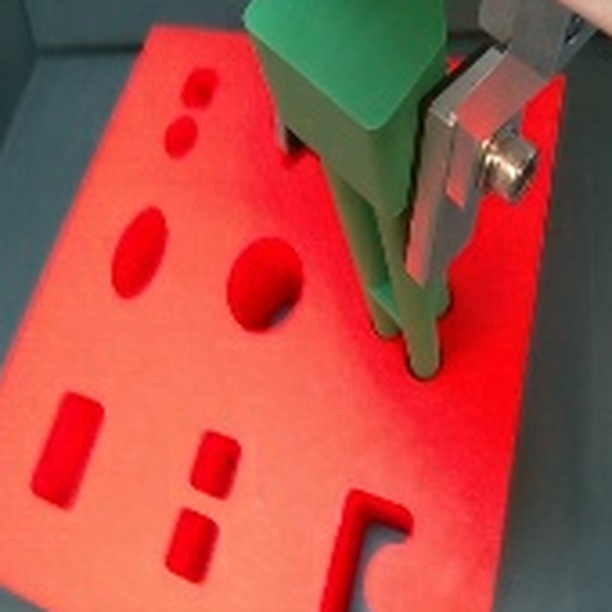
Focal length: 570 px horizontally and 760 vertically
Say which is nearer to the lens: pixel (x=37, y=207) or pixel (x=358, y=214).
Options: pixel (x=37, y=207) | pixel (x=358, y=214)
pixel (x=358, y=214)
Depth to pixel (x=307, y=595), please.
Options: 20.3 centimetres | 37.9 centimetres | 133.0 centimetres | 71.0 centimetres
20.3 centimetres
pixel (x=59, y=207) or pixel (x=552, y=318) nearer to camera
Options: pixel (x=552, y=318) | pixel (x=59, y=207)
pixel (x=552, y=318)
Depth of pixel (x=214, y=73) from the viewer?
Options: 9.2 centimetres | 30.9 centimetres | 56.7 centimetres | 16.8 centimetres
30.9 centimetres
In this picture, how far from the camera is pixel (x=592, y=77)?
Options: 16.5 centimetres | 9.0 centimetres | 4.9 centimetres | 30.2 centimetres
30.2 centimetres
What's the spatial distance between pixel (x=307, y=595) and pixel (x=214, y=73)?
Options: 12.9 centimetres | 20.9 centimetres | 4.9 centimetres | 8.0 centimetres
20.9 centimetres
